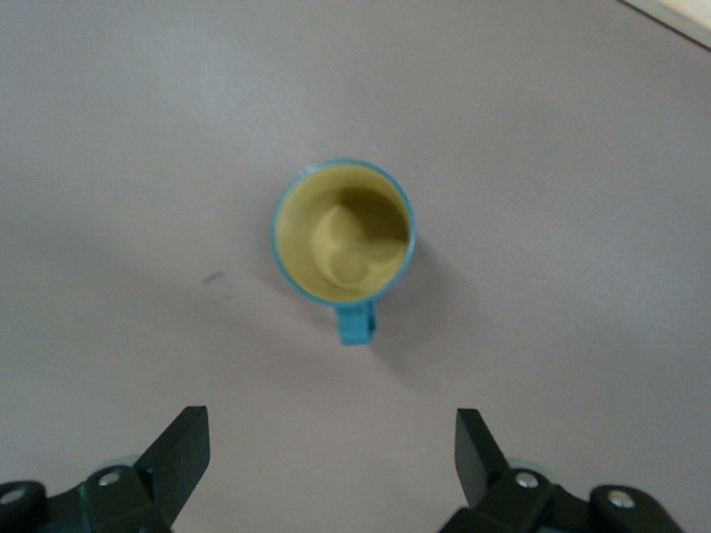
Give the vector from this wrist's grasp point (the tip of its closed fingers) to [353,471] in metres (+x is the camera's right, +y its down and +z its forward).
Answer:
(0.006, 0.092, 0.167)

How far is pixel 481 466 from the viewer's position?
11.7 centimetres

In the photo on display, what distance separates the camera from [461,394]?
32.4 cm

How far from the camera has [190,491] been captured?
136 millimetres

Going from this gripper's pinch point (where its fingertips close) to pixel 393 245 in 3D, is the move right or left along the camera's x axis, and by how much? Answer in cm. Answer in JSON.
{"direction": "right", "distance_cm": 3.7}

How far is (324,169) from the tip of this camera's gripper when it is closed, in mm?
143

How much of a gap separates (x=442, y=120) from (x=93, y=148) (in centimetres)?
29.2

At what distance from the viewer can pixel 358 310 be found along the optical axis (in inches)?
9.75

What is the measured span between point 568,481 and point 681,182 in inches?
9.20

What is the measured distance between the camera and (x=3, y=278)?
36.8 cm

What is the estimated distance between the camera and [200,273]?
1.144 feet

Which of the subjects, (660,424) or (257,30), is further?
(257,30)

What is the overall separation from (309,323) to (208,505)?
0.17m

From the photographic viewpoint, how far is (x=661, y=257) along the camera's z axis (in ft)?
1.02

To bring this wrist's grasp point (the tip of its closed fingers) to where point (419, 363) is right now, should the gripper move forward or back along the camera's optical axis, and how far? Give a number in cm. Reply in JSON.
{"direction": "forward", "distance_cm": 16.4}

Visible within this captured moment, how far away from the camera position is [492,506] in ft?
0.30

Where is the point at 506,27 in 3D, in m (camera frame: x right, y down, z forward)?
(0.113, -0.188, 0.328)

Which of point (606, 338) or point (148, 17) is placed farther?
point (148, 17)

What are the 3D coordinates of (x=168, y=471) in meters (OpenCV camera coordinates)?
(-0.054, 0.057, 0.121)

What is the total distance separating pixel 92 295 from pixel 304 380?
19.3 centimetres

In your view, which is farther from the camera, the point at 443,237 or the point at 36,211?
the point at 36,211

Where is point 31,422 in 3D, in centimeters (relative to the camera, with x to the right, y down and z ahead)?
(-27.6, 12.8, 36.1)

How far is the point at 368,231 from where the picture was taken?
33.2cm

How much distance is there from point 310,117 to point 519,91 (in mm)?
162

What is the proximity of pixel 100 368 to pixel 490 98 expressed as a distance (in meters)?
0.38
